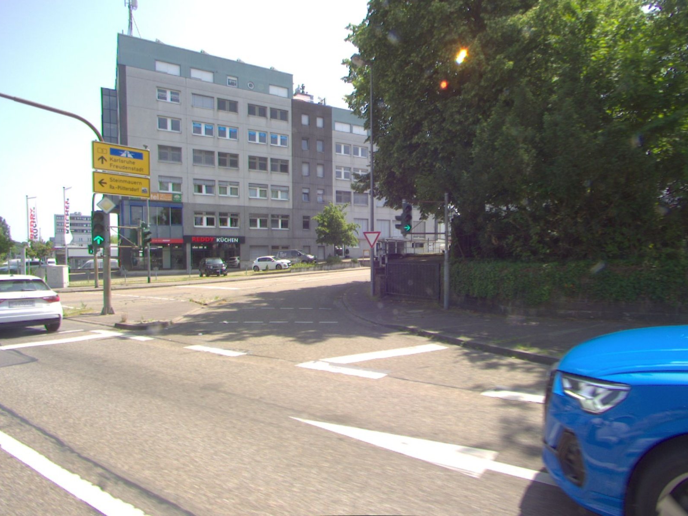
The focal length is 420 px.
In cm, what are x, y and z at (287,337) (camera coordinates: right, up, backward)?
(-122, -170, -936)

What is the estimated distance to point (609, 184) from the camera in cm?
887

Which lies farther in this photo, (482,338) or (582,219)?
(582,219)

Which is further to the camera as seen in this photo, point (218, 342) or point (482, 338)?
point (218, 342)

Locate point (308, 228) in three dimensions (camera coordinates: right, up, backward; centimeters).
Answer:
(-472, 373, -5733)

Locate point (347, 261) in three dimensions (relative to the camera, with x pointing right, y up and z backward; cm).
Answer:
(43, -40, -4916)

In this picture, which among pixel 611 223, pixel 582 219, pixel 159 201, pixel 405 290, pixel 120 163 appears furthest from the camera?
pixel 159 201

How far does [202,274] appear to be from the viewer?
3983 centimetres

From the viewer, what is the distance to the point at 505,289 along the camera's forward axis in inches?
429

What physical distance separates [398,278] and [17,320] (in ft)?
45.8

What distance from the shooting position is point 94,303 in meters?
19.1

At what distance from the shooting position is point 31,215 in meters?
37.1

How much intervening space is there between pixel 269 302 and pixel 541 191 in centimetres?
1181

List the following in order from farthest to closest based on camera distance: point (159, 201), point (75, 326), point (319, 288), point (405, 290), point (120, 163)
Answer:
point (159, 201) → point (319, 288) → point (405, 290) → point (120, 163) → point (75, 326)

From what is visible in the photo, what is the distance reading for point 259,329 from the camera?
1071 centimetres

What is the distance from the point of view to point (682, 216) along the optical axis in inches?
365

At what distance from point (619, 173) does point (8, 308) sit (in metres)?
13.4

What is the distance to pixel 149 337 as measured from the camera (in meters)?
9.71

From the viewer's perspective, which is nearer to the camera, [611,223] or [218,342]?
[218,342]

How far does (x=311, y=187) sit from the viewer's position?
53.2 meters

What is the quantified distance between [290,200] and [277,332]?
42915 millimetres

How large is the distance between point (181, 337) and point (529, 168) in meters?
8.94

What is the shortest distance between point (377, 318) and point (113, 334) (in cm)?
674
